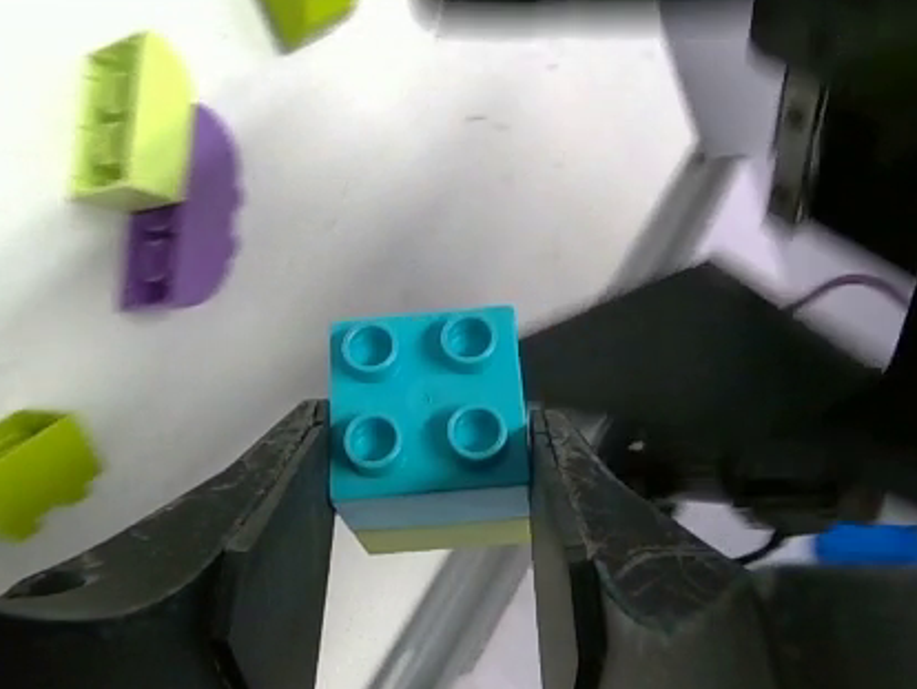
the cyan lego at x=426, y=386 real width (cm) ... 3
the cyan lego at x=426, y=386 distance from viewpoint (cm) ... 14
